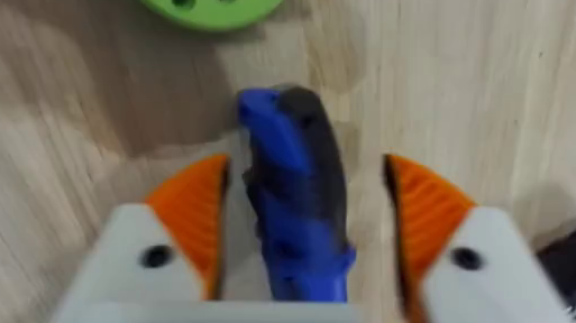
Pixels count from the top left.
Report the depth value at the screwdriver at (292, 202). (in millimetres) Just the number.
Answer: 183
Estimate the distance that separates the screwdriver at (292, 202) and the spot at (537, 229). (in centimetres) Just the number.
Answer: 34.2
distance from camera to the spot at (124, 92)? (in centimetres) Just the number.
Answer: 19.8
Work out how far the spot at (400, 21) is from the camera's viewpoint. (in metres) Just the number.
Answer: 0.241
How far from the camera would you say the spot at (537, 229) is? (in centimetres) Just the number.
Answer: 41.0
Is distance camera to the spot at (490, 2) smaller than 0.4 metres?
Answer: Yes.
